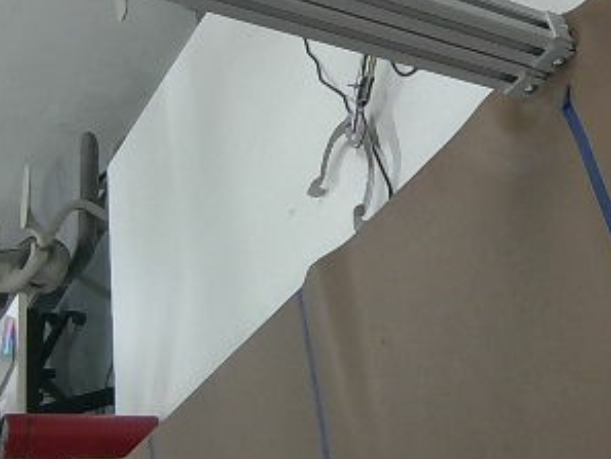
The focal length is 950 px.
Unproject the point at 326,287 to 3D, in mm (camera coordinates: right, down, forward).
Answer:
(21, 55, 932)

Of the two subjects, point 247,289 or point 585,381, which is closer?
point 585,381

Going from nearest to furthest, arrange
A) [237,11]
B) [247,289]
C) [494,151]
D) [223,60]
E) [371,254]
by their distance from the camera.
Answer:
[237,11] < [494,151] < [371,254] < [247,289] < [223,60]

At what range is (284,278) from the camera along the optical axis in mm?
1242

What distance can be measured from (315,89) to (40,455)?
66.0 cm

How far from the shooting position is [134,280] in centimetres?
170.6

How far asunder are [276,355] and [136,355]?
683 millimetres

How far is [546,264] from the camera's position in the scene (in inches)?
26.62

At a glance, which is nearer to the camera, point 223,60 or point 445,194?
point 445,194

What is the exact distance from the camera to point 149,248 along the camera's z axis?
1.671 m

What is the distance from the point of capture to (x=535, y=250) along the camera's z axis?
688 millimetres

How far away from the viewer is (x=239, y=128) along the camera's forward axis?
4.655 feet

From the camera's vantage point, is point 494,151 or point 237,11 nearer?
point 237,11

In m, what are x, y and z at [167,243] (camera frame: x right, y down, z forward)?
(-0.223, 0.022, 1.598)

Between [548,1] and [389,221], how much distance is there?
0.834 ft

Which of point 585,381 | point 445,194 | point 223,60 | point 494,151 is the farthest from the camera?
point 223,60

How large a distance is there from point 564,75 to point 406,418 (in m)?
0.315

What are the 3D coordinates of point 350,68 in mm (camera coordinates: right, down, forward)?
(55, -197, 1159)

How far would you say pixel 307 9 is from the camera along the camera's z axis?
1.934 ft

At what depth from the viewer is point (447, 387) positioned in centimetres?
76.0

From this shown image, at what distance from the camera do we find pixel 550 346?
0.666 metres

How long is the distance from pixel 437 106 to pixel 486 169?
10.37 inches

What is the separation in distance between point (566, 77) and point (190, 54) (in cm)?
105.4
